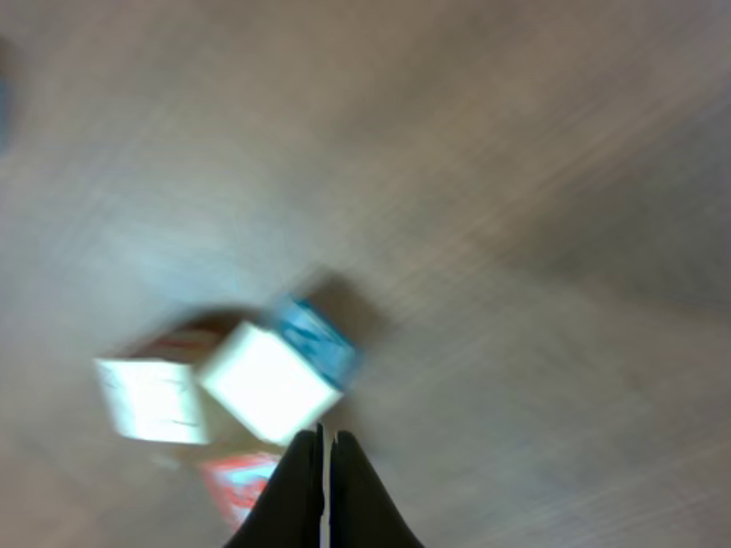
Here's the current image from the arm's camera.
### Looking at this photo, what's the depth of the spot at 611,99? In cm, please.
roughly 13.5 centimetres

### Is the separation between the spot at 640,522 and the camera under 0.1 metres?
no

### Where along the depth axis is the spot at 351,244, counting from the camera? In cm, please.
roughly 16.1 centimetres

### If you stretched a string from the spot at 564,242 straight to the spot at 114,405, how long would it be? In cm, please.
roughly 18.9 centimetres

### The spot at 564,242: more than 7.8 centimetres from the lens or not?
yes

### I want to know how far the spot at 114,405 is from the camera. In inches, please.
roughly 8.1 inches

